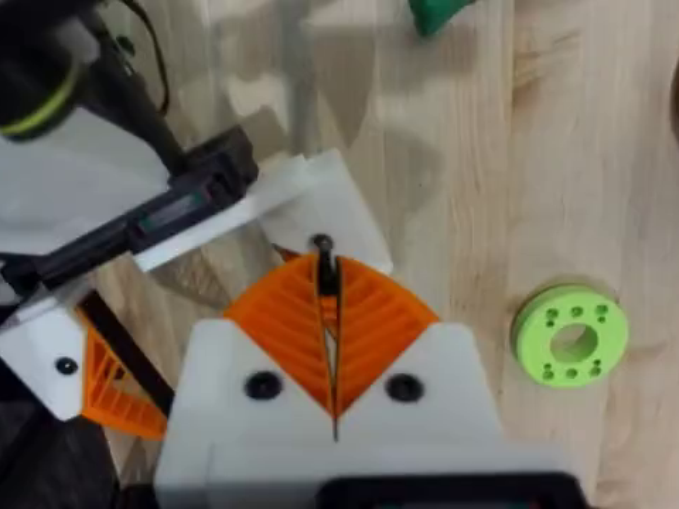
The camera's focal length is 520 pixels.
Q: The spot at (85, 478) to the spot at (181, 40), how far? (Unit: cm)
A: They're about 159.5cm apart.
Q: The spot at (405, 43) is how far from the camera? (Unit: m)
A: I'd estimate 0.351m.
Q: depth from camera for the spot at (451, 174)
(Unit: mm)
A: It's roughly 387mm from the lens.
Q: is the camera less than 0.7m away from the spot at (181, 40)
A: Yep.
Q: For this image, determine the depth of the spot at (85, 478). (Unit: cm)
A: I'd say 154.1cm.
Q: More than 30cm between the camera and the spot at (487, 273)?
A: Yep.
